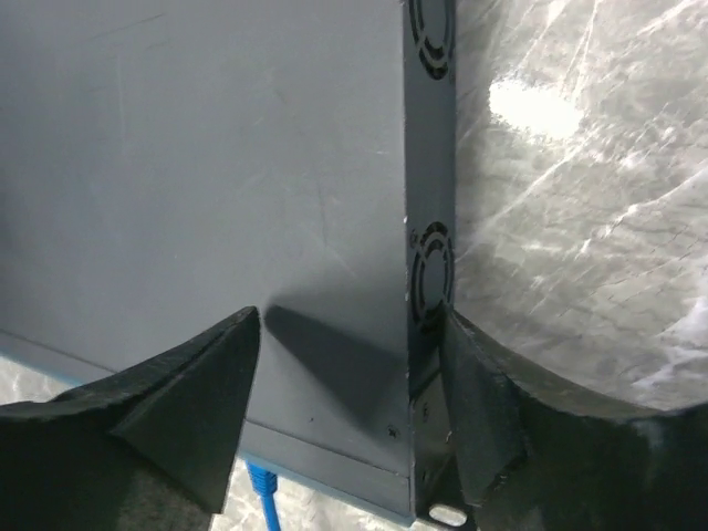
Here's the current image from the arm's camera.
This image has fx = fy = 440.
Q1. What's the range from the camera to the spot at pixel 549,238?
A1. 14.2 cm.

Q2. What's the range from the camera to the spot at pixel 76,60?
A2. 18.3 cm.

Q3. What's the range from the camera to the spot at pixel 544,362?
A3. 15.1 cm.

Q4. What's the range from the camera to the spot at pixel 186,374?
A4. 8.9 cm.

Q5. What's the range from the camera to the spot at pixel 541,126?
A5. 13.6 cm.

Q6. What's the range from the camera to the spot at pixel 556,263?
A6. 14.2 cm.

